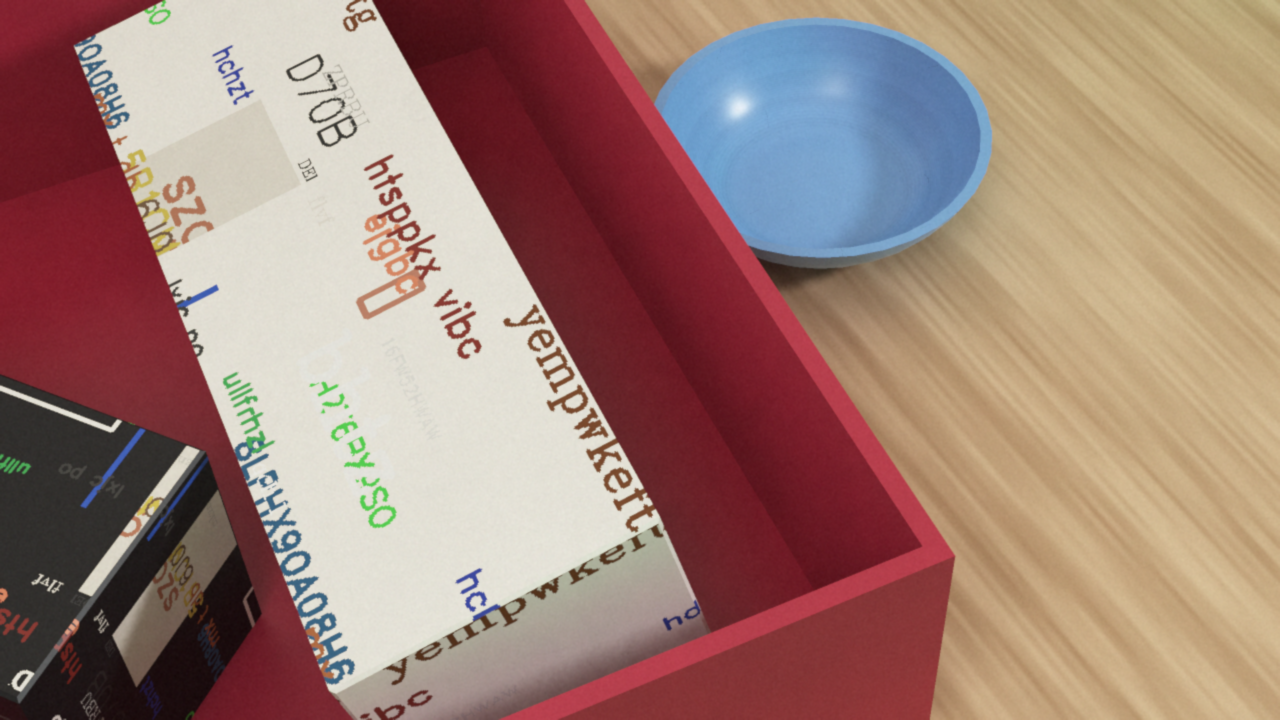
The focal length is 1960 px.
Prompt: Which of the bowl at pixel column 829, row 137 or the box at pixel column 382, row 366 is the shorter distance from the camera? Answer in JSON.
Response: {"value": "box"}

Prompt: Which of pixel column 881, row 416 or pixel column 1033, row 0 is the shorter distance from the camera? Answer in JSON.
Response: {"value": "pixel column 881, row 416"}

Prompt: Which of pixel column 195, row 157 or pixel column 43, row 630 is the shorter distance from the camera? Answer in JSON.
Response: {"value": "pixel column 43, row 630"}

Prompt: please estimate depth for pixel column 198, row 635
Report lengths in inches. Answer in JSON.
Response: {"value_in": 17.0}

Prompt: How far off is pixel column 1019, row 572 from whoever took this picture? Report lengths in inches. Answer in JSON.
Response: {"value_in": 18.1}

